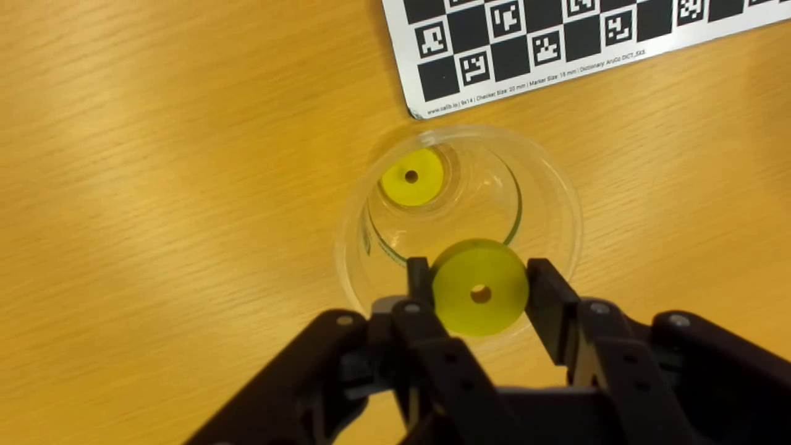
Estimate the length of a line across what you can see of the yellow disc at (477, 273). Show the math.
Actual span: about 3.7 cm
Opposite edges: (472, 238), (487, 335)
Span in pixels = sqrt((487 - 472)^2 + (335 - 238)^2) = 98 px
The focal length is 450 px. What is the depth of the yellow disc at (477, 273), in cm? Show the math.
Distance from the camera = focal length * actual span / span in pixels = 450 * 3.7 / 98 = 17.0 cm
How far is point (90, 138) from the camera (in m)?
0.244
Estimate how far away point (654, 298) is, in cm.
32.7
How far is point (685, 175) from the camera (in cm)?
29.1
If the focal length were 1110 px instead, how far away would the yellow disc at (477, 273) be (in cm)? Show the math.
Distance from the camera = focal length * actual span / span in pixels = 1110 * 3.7 / 98 = 41.9 cm
